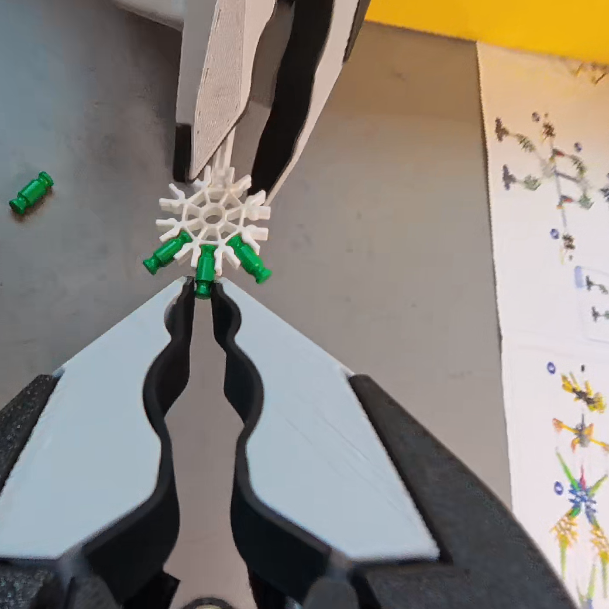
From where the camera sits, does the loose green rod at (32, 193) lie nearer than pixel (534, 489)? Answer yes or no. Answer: Yes.
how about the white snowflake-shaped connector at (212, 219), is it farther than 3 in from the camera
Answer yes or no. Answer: Yes.
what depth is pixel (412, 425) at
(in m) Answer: Roughly 0.090 m from the viewpoint.
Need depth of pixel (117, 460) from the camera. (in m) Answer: Looks like 0.071 m.
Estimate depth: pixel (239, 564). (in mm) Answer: 166 mm from the camera.
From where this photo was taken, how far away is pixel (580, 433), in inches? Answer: About 11.2 in from the camera.
